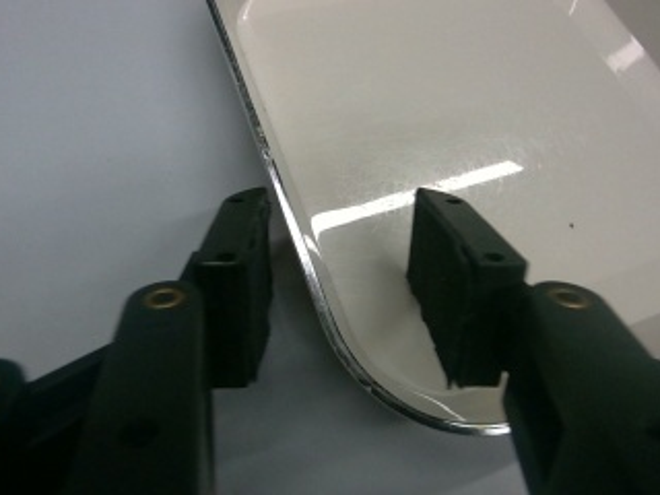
* **point (419, 143) distance from viewpoint:** 13.0 cm.
* **depth at point (302, 38):** 14.1 cm.
* **depth at point (430, 388):** 10.2 cm.
* **point (537, 223) z-depth:** 12.5 cm.
* **farther of point (595, 124) and point (100, 141):** Point (595, 124).
* **distance from camera to point (397, 145):** 12.9 cm.
* **measured distance point (537, 223) to point (397, 145):** 4.4 cm.
* **straight-line distance point (595, 124) to point (430, 388):** 10.2 cm.
